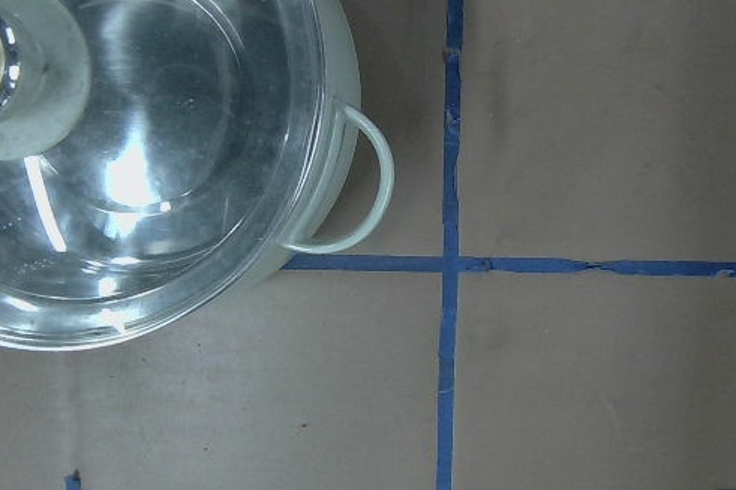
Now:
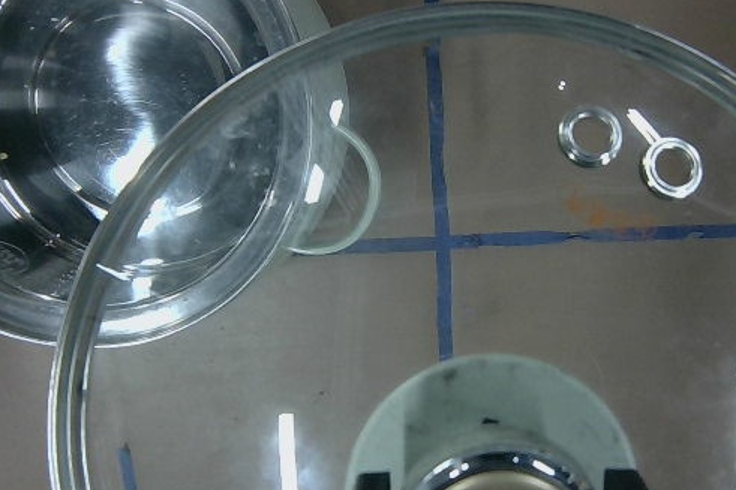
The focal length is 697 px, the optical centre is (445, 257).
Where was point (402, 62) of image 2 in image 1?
[420, 64]
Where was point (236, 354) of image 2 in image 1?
[211, 375]
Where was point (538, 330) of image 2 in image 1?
[549, 368]
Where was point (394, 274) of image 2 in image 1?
[395, 296]
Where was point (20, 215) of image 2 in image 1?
out of view
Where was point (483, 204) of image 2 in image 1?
[496, 225]
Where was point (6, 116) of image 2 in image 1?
out of view
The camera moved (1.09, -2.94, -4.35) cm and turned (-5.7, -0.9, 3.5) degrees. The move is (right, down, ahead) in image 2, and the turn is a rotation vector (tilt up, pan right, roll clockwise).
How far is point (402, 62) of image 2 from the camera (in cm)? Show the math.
Match in image 1: (420, 64)
Lens distortion: small
With the camera's turn undone = (420, 64) rotated by (5.7, 0.9, -3.5) degrees = (416, -11)
Shift in y = -11 - 62 = -73 px
Pixels from centre = -11 - 257 = -268 px
Depth = (focal length * move down - pixels from centre * move ahead) / shift = (697 * (-2.94) - (-268) * (-4.35)) / (-73) = (-2049.18 - 1165.8) / (-73) = -3214.98 / (-73) = 44.0 cm
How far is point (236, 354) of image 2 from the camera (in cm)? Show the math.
Match in image 1: (211, 375)
Lens distortion: small
With the camera's turn undone = (211, 375) rotated by (5.7, 0.9, -3.5) degrees = (231, 318)
Shift in y = 318 - 354 = -36 px
Pixels from centre = 318 - 257 = 61 px
Depth = (focal length * move down - pixels from centre * move ahead) / shift = (697 * (-2.94) - 61 * (-4.35)) / (-36) = (-2049.18 - (-265.35)) / (-36) = -1783.83 / (-36) = 49.6 cm
